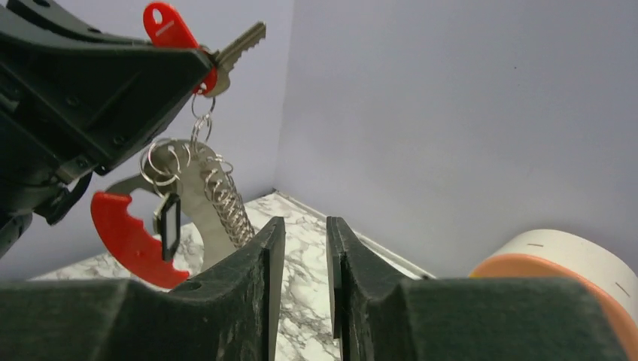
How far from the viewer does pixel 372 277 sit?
0.258 feet

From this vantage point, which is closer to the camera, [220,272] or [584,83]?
[220,272]

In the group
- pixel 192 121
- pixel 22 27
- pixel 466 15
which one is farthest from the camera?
pixel 192 121

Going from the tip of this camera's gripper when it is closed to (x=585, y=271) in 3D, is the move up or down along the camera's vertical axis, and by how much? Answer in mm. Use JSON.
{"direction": "down", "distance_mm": 105}

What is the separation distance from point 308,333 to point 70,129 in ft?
1.69

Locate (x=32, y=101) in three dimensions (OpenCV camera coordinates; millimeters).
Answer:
(-148, -41, 165)

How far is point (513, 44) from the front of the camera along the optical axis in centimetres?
56.7

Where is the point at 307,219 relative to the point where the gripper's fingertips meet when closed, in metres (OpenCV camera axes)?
(-0.033, 0.084, 0.773)

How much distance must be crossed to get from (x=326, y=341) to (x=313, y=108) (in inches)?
22.75

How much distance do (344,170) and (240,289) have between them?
2.660ft

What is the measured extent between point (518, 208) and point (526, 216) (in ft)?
0.07

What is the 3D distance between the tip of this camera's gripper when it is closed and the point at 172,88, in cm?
9.9

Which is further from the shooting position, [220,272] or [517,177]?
[517,177]

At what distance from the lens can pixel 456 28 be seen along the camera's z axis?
61.7 cm

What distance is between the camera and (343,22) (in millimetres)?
764

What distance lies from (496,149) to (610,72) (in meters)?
0.20

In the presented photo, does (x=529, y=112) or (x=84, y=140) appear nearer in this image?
(x=84, y=140)

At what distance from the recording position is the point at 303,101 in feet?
2.96

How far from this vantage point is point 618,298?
1.377 ft

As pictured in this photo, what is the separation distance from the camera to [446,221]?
735 mm

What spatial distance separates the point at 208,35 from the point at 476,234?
0.72m

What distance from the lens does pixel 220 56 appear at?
0.17 m

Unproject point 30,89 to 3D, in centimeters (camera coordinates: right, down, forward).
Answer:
(-14.5, -4.7, 16.1)

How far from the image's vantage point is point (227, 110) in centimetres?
81.4

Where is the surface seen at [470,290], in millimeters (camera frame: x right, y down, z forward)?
(16, 11, 34)

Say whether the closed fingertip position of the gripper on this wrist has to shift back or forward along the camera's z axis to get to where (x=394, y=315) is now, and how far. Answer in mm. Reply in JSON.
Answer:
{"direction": "back", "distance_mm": 115}

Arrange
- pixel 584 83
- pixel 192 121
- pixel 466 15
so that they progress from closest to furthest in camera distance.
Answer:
pixel 584 83, pixel 466 15, pixel 192 121
